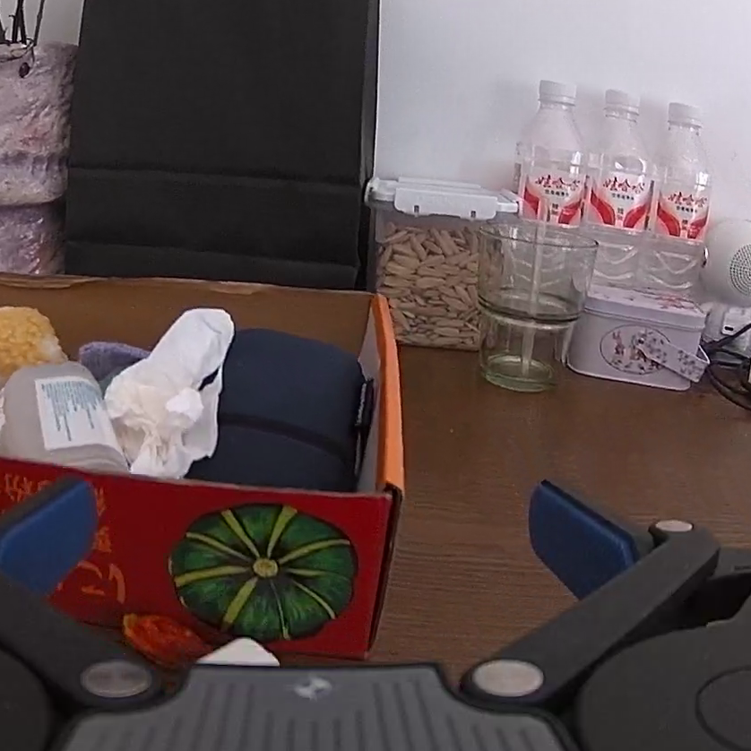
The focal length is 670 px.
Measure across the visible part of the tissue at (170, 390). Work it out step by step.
Physical size ≈ 4.4 cm
Opposite edges: (111, 381), (218, 398)
Size in the image = √((218 - 111)² + (398 - 381)²) = 108 px
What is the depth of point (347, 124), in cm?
47.4
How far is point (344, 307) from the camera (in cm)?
39.8
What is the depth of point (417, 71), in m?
0.564
